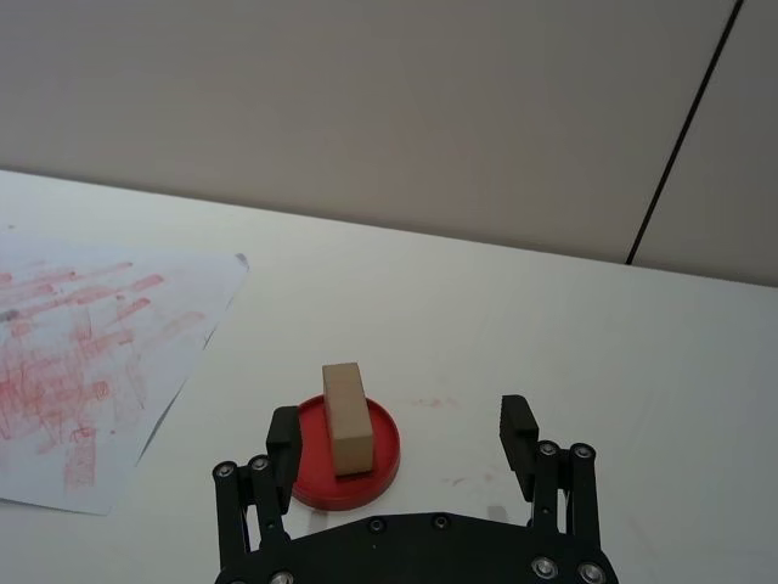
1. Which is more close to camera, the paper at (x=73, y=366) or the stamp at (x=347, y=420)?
The stamp
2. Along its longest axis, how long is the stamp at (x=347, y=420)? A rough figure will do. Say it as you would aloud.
Fifty-five millimetres
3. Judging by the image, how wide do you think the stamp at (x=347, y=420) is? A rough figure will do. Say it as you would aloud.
Twenty millimetres
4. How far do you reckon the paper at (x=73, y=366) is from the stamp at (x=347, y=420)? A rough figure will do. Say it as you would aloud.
One hundred seventy-eight millimetres
